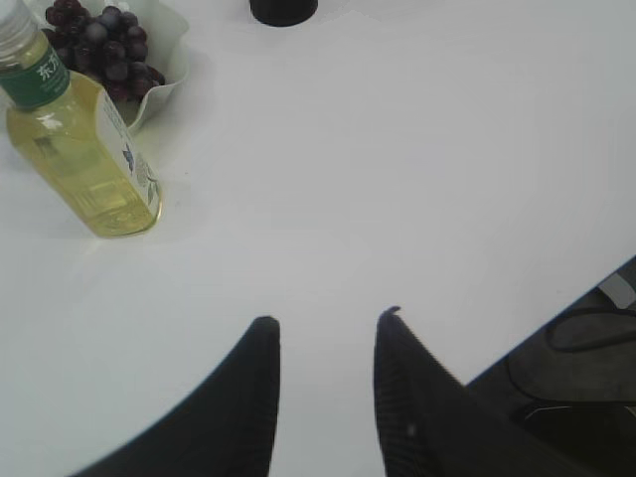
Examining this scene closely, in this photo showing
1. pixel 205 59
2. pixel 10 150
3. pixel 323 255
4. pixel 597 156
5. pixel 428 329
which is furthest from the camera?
pixel 205 59

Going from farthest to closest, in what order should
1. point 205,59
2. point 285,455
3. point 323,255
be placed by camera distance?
point 205,59 > point 323,255 > point 285,455

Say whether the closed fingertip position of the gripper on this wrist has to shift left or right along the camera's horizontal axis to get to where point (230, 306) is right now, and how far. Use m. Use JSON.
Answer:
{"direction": "left", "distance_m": 0.072}

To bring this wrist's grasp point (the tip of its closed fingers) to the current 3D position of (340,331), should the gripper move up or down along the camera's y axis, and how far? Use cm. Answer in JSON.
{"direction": "down", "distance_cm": 5.0}

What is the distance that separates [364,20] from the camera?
55.5 centimetres

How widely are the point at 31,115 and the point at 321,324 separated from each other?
0.242 metres

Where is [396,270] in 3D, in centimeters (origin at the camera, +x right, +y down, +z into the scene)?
(6.2, 3.9, 39.1)

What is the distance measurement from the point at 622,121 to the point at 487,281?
0.218m

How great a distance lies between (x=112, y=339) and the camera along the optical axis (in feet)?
1.231

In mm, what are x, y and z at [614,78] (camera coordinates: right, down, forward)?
(292, -142, 487)

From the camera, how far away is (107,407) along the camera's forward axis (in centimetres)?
34.9

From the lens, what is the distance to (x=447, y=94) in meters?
0.487

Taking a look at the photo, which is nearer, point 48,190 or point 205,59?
point 48,190

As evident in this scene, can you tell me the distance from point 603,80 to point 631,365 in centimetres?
80.5

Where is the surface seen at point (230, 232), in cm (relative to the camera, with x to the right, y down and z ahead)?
(-7.6, 0.8, 41.9)

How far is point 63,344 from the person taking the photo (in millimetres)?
376

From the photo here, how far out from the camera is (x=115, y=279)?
1.319 feet

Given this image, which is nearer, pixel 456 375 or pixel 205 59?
pixel 456 375

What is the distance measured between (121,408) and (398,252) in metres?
0.236

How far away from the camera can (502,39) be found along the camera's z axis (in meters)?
0.524

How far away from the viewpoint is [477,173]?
0.436m

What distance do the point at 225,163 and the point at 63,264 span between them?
0.162m

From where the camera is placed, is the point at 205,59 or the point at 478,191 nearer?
the point at 478,191

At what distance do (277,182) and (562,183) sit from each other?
0.817 feet

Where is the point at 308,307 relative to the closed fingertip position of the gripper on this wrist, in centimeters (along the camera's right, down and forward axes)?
(-1.0, 3.5, 25.9)

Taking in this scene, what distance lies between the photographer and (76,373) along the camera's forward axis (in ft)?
1.191

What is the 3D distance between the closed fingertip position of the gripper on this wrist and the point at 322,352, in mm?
249
